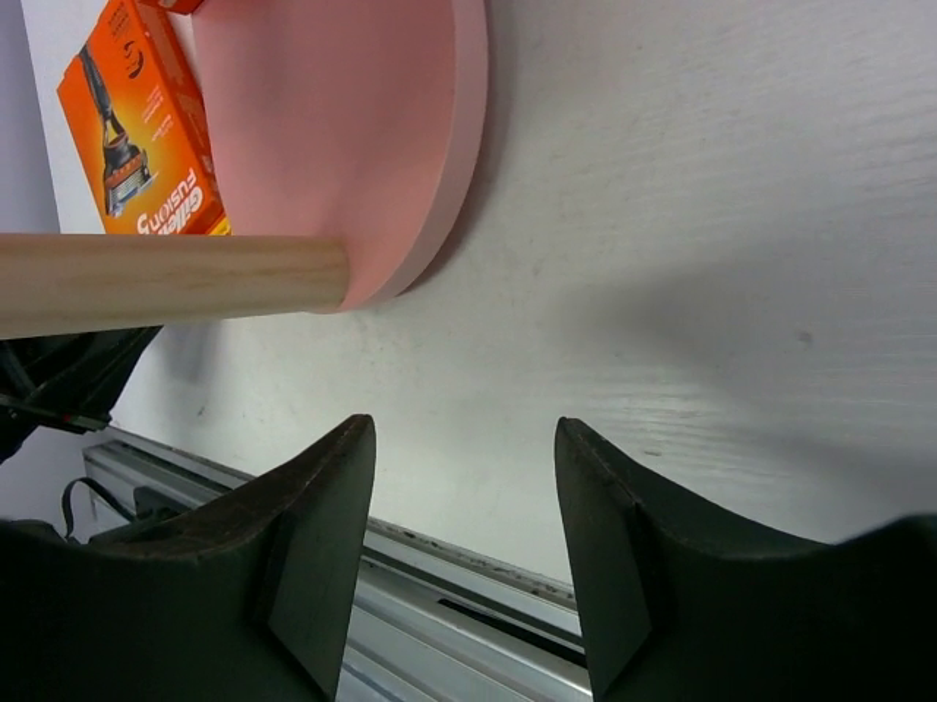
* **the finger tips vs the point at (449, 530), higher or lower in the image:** Higher.
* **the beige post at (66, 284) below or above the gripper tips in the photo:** Above.
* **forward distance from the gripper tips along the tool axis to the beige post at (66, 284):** 35 mm.
